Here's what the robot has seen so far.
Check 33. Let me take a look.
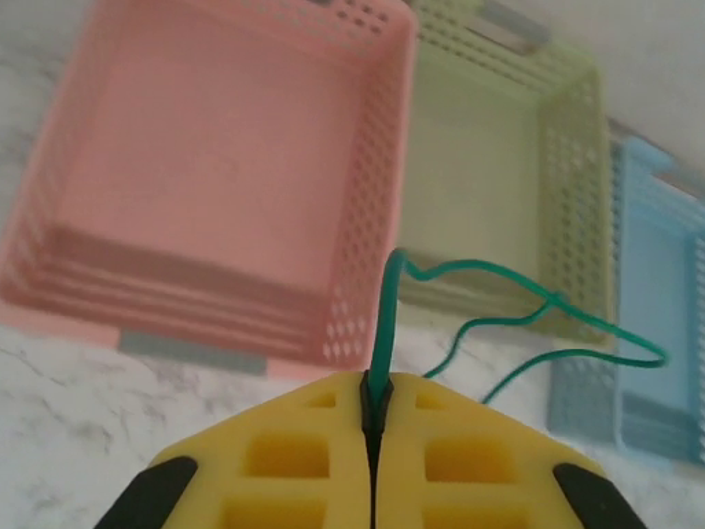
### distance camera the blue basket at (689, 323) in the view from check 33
23.1 in

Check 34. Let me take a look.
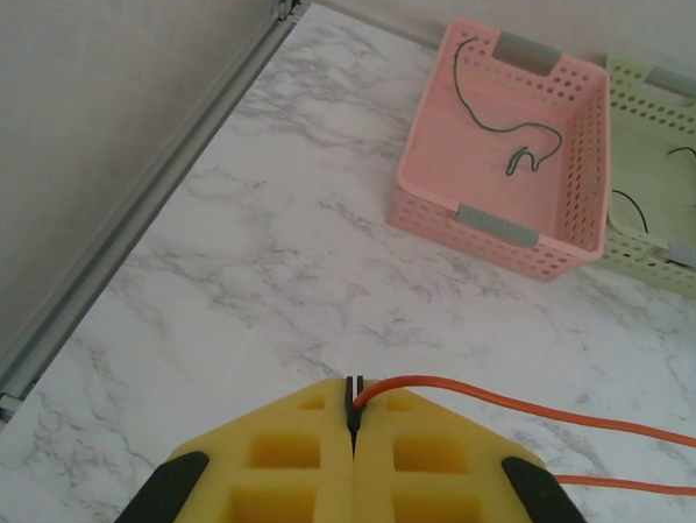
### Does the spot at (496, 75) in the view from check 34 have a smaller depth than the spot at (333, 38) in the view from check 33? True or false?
false

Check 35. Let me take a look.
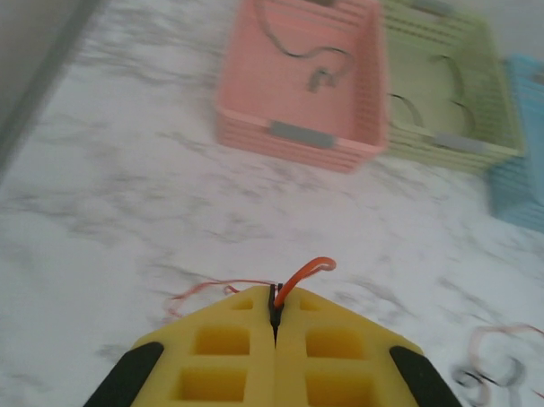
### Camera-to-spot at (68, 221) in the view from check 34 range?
16.6 in

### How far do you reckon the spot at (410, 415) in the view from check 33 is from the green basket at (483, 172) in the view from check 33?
18.3 in

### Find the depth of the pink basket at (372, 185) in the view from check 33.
15.6 in

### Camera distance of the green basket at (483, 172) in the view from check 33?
20.1 in

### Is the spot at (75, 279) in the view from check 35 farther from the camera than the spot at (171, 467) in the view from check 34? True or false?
true

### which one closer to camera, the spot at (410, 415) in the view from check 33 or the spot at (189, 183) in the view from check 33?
the spot at (410, 415) in the view from check 33

